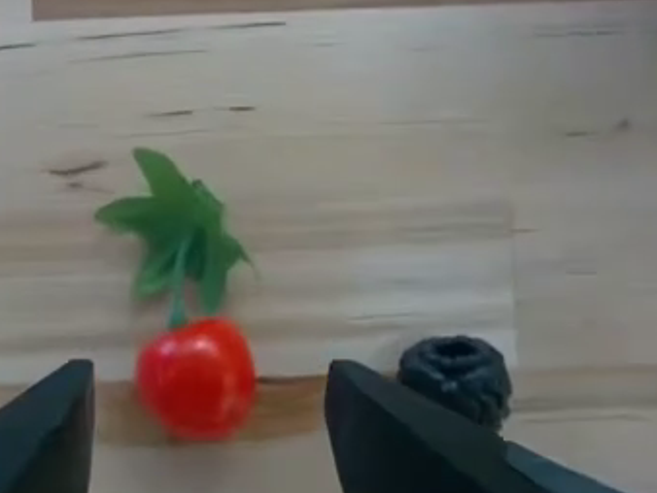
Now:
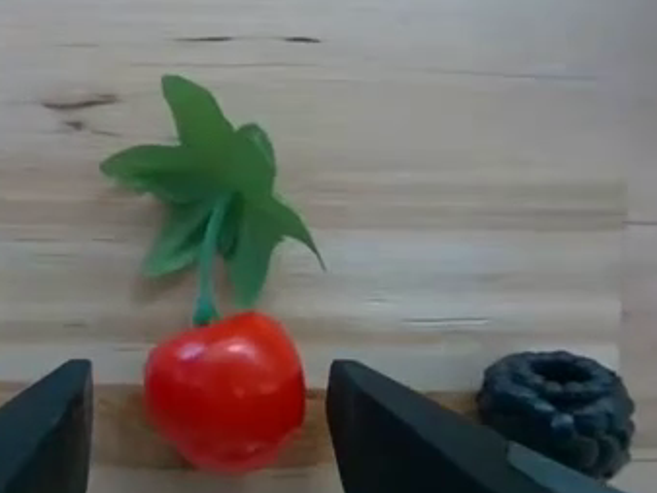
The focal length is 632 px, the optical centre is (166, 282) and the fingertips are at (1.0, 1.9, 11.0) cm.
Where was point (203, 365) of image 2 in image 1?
[177, 361]
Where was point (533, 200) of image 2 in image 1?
[436, 218]
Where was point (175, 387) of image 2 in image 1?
[158, 379]
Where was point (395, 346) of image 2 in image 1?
[333, 338]
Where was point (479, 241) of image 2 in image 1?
[395, 253]
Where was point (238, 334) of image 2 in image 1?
[202, 336]
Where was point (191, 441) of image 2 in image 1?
[173, 421]
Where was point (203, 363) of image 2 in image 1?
[176, 360]
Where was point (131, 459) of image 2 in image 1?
[129, 439]
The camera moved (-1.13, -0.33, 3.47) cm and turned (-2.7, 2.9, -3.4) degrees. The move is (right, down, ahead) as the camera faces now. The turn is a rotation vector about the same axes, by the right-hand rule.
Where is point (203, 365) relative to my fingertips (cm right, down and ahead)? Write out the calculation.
Match in image 1: (177, 361)
Lens distortion: small
With the camera's turn undone = (177, 361) rotated by (2.7, -2.9, 3.4) degrees = (141, 331)
Parallax in x = 141 - 203 = -62 px
Pixels from centre = 141 - 166 = -25 px
Depth = (focal length · move right - pixels from centre · move ahead) / parallax = (632 · (-1.13) - (-25) · 3.47) / (-62) = (-714.16 - (-86.75)) / (-62) = -627.41 / (-62) = 10.1 cm
Right of the camera = (x - centre x) · depth / focal length = (203 - 166) · 10.1 / 632 = 0.6 cm
Down from the camera = (y - centre y) · depth / focal length = (365 - 282) · 10.1 / 632 = 1.3 cm
Offset = (right, down, depth) - fingertips = (0.6, 1.3, 10.1) - (1.0, 1.9, 11.0) = (-0.4, -0.6, -0.9) cm
Between the fingers? yes
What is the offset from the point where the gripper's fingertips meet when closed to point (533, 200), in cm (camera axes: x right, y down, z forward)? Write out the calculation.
Match in image 1: (436, 218)
Lens distortion: small
With the camera's turn undone = (436, 218) rotated by (2.7, -2.9, 3.4) degrees = (404, 204)
Parallax in x = 404 - 533 = -129 px
Pixels from centre = 404 - 166 = 238 px
Depth = (focal length · move right - pixels from centre · move ahead) / parallax = (632 · (-1.13) - 238 · 3.47) / (-129) = (-714.16 - 825.86) / (-129) = -1540.02 / (-129) = 11.9 cm
Right of the camera = (x - centre x) · depth / focal length = (533 - 166) · 11.9 / 632 = 6.9 cm
Down from the camera = (y - centre y) · depth / focal length = (200 - 282) · 11.9 / 632 = -1.5 cm
Offset = (right, down, depth) - fingertips = (6.9, -1.5, 11.9) - (1.0, 1.9, 11.0) = (5.9, -3.4, 0.9) cm
Between the fingers? no
